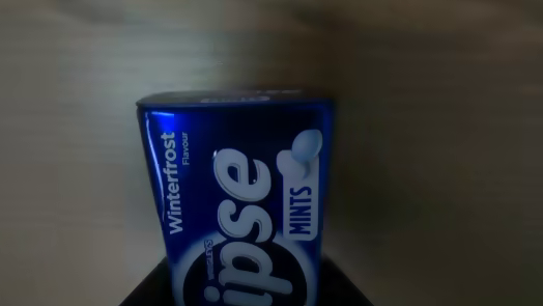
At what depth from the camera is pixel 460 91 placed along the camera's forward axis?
5.12 inches

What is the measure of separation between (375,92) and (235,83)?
0.052 m

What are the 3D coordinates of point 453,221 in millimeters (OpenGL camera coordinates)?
(74, -28, -142)

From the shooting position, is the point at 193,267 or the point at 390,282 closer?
the point at 193,267

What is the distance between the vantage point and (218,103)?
61 millimetres

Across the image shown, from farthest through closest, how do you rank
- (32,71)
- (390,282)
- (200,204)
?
(390,282) → (32,71) → (200,204)

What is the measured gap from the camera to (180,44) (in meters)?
0.122

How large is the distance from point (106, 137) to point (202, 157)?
8.5 cm

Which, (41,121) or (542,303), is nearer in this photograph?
(41,121)

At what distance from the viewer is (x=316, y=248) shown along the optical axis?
0.220 ft

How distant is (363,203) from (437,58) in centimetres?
6.1

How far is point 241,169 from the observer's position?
62 mm

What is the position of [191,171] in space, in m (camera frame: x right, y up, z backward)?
(-0.015, -0.003, -0.063)

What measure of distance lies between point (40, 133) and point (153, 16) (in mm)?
64

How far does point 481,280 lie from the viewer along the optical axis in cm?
14.8

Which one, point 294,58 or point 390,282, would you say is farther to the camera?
point 390,282

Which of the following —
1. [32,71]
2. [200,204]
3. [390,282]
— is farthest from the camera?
[390,282]

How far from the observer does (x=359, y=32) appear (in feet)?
0.407

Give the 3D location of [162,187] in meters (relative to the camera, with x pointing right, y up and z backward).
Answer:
(-0.021, -0.007, -0.064)

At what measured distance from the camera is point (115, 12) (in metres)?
0.119

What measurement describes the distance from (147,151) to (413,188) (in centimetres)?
11.0

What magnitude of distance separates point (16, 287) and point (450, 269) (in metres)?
0.187

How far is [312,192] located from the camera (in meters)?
0.064
